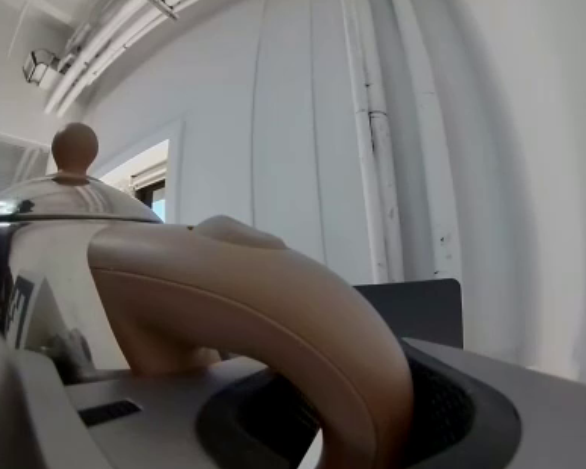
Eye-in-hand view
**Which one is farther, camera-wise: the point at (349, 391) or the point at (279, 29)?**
The point at (279, 29) sits farther back.

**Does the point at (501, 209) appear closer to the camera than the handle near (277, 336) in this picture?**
nope

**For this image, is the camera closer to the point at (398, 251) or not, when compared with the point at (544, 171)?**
nope

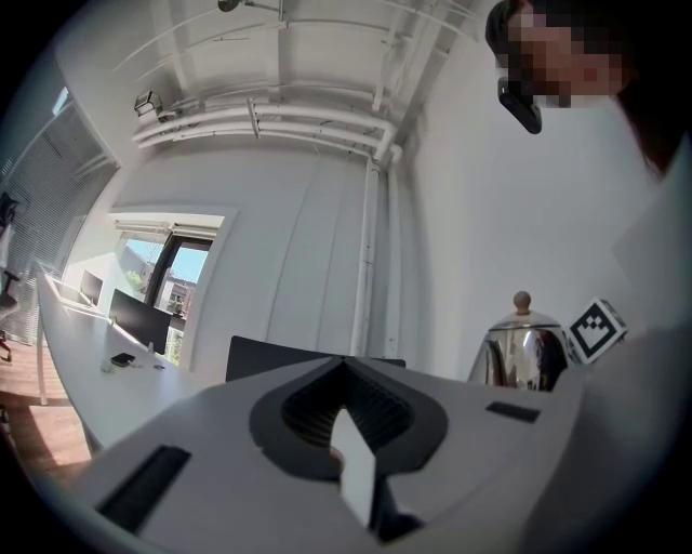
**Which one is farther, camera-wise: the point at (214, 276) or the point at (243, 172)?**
The point at (243, 172) sits farther back.

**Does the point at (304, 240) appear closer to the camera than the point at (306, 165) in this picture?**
yep

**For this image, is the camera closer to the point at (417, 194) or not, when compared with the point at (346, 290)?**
nope

